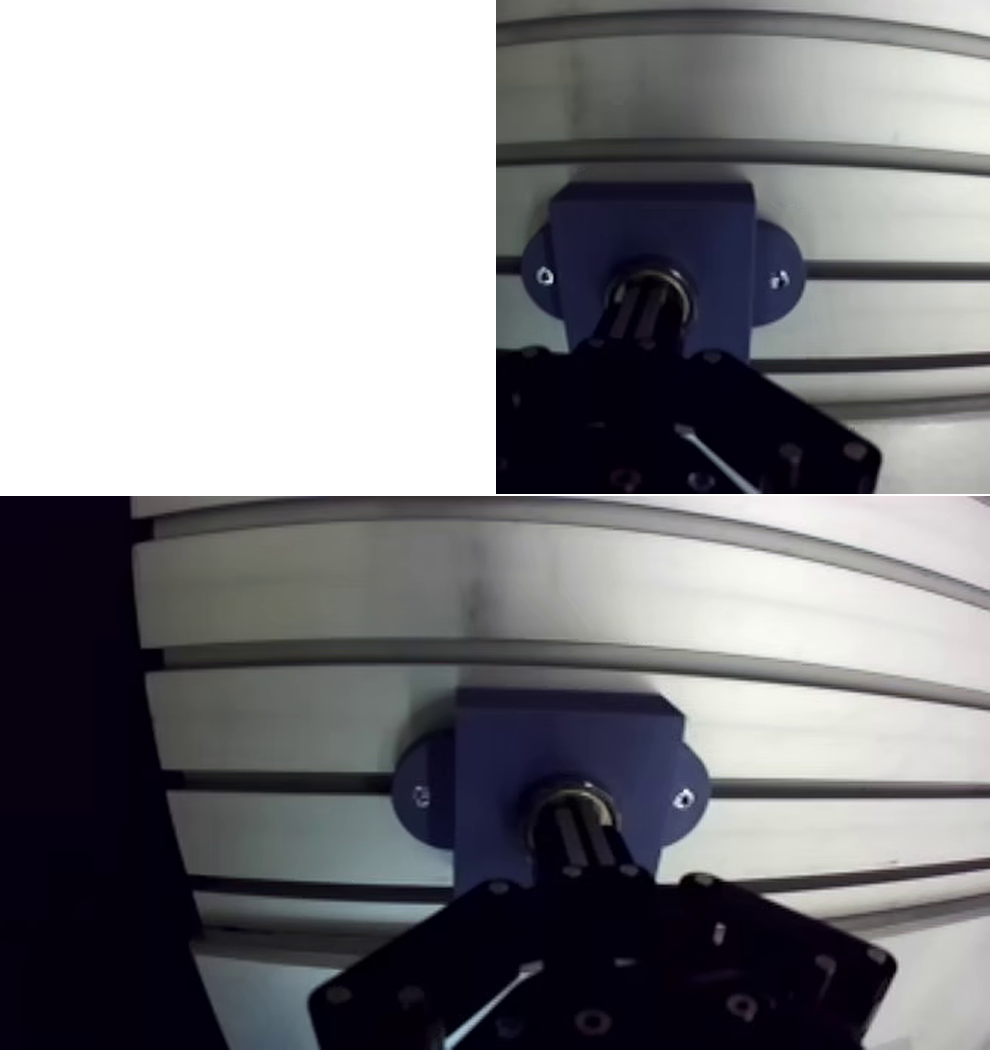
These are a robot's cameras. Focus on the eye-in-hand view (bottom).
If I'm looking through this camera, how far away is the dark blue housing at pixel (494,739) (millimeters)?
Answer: 177mm
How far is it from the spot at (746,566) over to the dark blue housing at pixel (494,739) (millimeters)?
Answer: 112mm
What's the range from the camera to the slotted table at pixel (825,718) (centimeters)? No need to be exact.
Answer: 20cm
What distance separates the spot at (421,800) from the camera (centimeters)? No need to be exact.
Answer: 20cm
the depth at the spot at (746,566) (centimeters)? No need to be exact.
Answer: 18cm
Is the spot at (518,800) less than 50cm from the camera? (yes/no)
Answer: Yes
